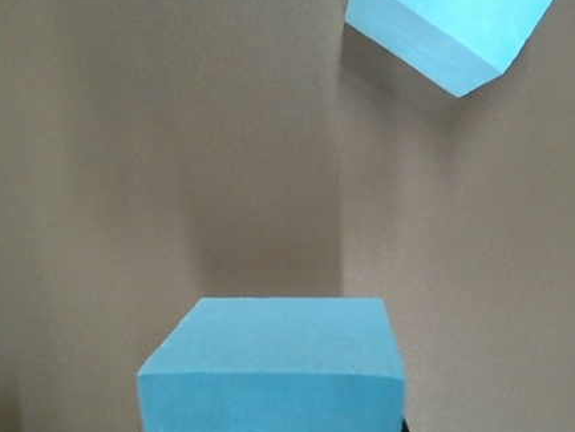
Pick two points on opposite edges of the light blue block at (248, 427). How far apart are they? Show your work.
Physical size ~ 5.8 cm
Opposite edges: (144, 427), (400, 427)
Size in the image = 400 - 144 = 256 px
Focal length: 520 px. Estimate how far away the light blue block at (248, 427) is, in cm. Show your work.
Distance from the camera = focal length * physical size / size in the image = 520 * 5.8 / 256 = 11.8 cm
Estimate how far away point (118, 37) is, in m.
0.23
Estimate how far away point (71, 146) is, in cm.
23.2
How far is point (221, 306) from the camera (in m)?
0.16
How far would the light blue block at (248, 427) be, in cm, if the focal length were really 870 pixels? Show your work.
Distance from the camera = focal length * physical size / size in the image = 870 * 5.8 / 256 = 19.7 cm
